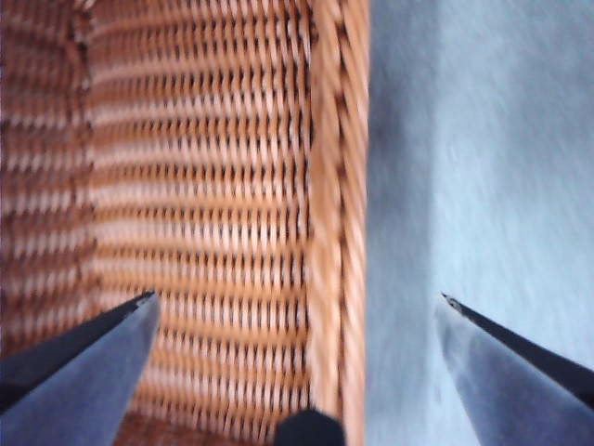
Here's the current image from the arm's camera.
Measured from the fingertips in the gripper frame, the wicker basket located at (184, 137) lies 5.9 centimeters to the left, 3.6 centimeters up and 9.4 centimeters forward.
